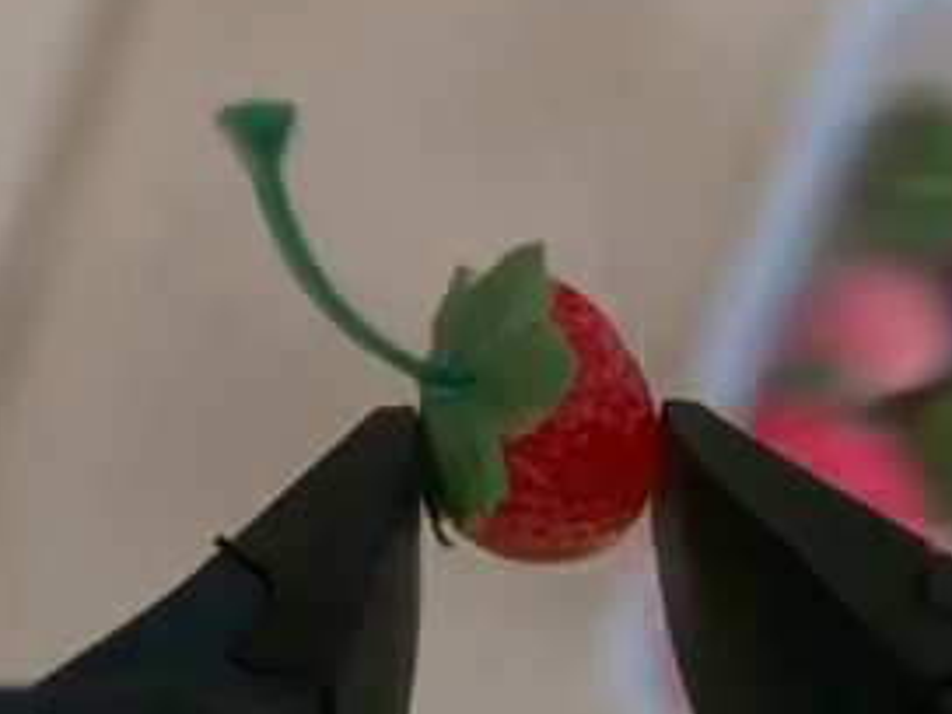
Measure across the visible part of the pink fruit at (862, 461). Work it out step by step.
Physical size ≈ 3.5 cm
Edges: (768, 407), (922, 496)
Size in the image = √((922 - 768)² + (496 - 407)²) = 178 px
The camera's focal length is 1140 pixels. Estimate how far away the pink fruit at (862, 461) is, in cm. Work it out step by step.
Depth = focal length × physical size / size in the image = 1140 × 3.5 / 178 = 22.4 cm
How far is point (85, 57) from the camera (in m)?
0.244
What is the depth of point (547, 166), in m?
0.254
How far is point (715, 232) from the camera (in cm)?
25.8
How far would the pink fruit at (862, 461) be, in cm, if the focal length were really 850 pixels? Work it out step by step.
Depth = focal length × physical size / size in the image = 850 × 3.5 / 178 = 16.7 cm
